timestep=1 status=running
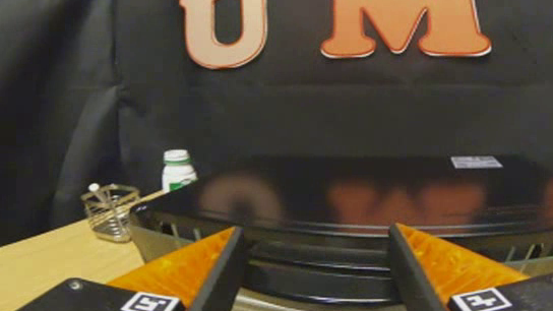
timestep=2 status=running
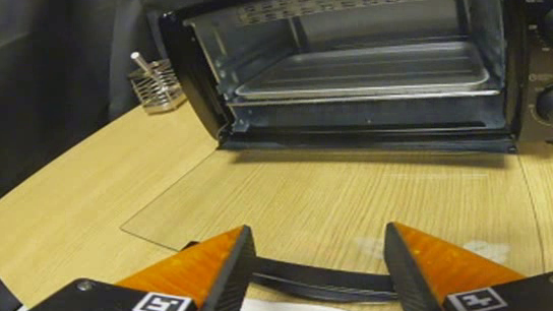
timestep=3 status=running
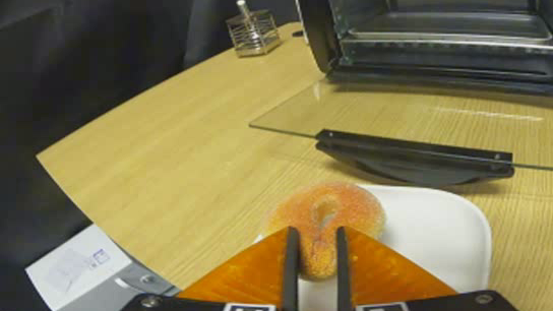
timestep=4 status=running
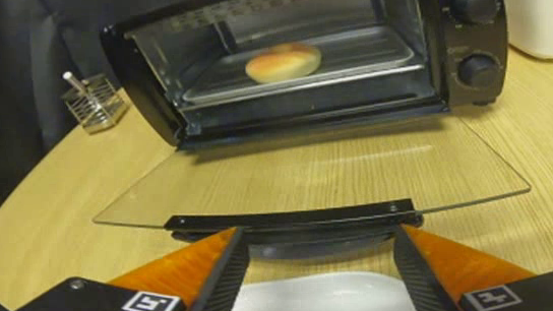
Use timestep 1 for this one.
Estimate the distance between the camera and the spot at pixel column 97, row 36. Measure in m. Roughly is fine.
Approximately 0.99 meters.
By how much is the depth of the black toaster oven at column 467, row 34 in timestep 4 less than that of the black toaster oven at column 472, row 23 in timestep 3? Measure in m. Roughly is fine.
0.11 meters.
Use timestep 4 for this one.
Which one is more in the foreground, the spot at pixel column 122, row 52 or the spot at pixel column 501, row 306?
The spot at pixel column 501, row 306.
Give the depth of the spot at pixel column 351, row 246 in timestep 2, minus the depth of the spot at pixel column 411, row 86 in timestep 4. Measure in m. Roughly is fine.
-0.07 meters.
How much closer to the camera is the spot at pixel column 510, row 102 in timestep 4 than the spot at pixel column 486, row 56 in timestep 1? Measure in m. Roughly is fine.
0.32 meters.
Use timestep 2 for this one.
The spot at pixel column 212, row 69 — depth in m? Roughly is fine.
Approximately 0.32 meters.
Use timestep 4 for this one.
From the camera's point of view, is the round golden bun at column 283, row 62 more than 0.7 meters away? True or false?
False.
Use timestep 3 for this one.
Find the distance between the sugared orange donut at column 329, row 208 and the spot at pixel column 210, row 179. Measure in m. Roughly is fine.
Approximately 0.19 meters.
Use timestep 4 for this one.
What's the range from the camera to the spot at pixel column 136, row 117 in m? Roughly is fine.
Approximately 0.56 meters.
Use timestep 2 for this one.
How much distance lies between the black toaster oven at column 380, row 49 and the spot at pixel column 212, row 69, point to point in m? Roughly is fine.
Approximately 0.20 meters.
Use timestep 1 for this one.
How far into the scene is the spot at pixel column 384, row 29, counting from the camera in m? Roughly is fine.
Approximately 0.68 meters.
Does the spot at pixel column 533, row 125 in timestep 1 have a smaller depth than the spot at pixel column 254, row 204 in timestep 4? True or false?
False.
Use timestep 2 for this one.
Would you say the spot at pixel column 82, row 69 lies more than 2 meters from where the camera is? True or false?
False.
